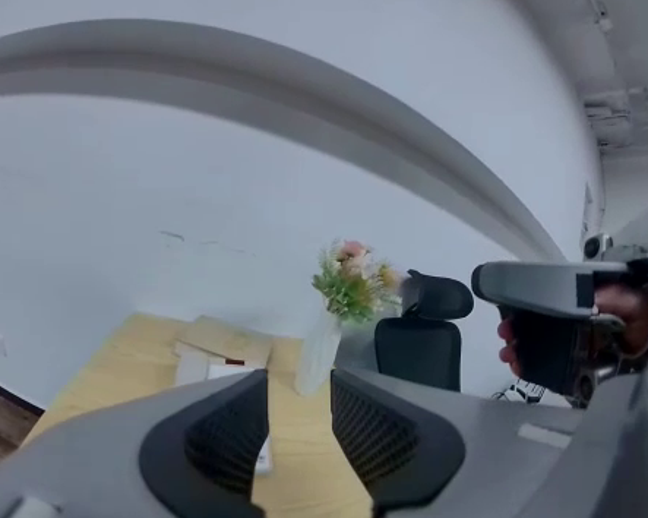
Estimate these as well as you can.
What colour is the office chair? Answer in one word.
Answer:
Black
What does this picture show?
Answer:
A wide-angle view from a gripper shows its two dark jaws over a wooden-topped table with a vase of flowers and some flat items, with an office chair, a white wall and a hand holding another device nearby.
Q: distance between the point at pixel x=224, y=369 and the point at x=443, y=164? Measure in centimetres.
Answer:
about 98.2 centimetres
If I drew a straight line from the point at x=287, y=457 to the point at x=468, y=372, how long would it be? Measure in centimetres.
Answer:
about 134.7 centimetres
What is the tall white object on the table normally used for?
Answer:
It is a vase, used for holding and displaying flowers.
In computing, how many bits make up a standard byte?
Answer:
Eight bits
